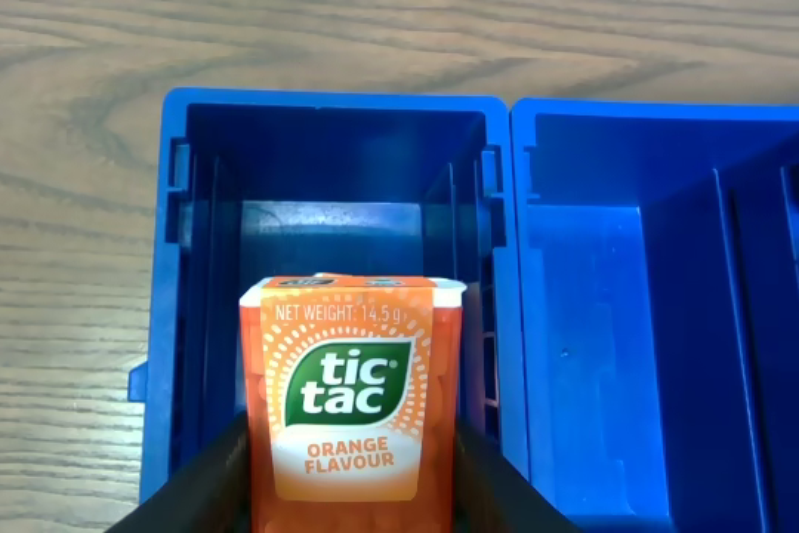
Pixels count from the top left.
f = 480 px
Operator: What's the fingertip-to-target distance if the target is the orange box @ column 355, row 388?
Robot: roughly 2.6 cm
